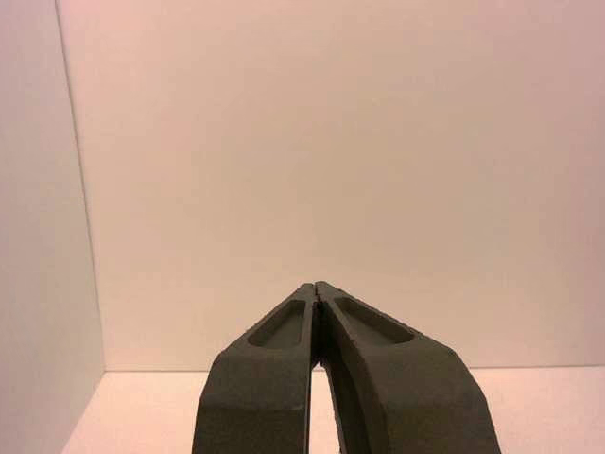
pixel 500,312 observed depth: 66.0cm.
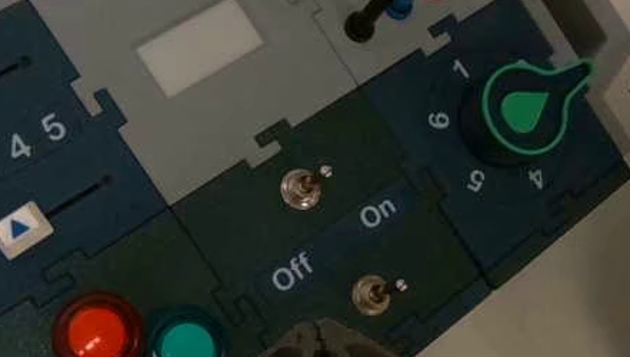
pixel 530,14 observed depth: 31.7cm.
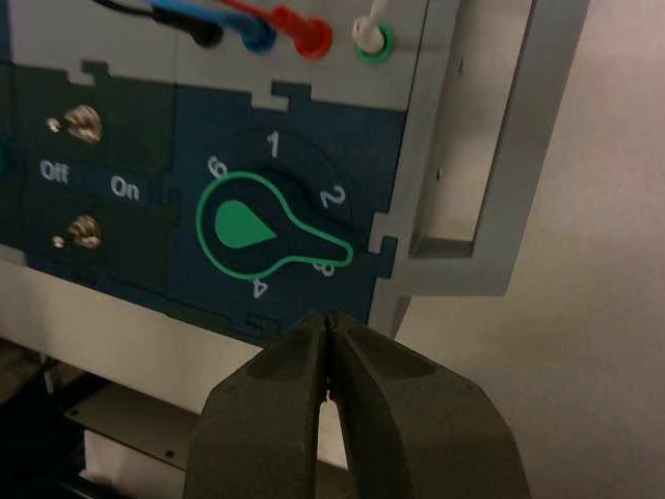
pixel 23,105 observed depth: 21.4cm.
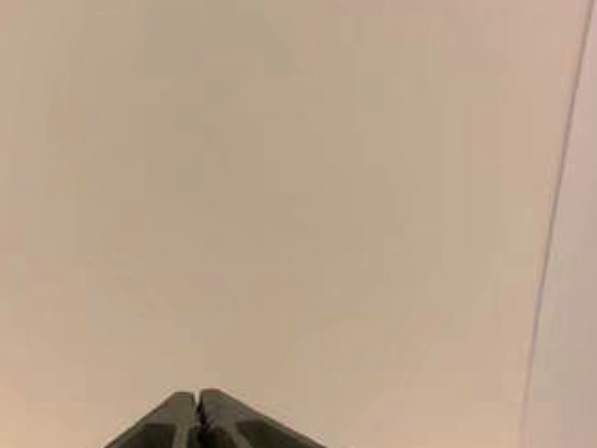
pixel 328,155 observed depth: 55.8cm.
